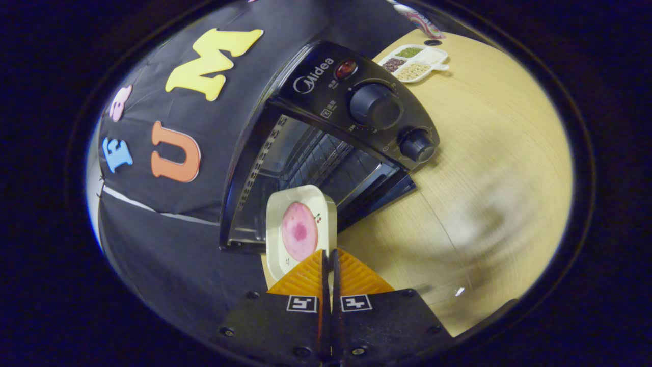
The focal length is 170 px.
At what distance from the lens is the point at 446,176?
0.17 metres

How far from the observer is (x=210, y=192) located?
2.217 feet

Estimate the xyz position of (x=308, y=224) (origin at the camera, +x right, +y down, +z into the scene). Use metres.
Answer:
(-0.020, 0.047, 0.176)

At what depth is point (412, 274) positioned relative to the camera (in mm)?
168

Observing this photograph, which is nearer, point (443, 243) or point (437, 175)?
point (443, 243)

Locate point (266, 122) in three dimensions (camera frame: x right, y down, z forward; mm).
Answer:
(-45, -55, 106)

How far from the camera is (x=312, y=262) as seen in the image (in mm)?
119

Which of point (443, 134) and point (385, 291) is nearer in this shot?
point (385, 291)

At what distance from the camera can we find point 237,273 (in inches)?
31.46

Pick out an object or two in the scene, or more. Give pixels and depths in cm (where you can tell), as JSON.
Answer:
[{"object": "cream plate", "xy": [277, 239], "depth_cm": 22.2}, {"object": "wire rack", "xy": [316, 156]}, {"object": "black electric oven", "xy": [306, 97], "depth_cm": 9.1}]

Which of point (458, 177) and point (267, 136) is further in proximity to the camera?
point (458, 177)

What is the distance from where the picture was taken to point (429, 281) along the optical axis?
14.5 centimetres

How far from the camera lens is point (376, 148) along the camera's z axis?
0.15m

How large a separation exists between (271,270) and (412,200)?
9.13 inches

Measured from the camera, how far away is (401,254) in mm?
192

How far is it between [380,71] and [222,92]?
0.54 meters

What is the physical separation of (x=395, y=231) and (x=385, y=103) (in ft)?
0.63

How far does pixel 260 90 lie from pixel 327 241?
0.54m
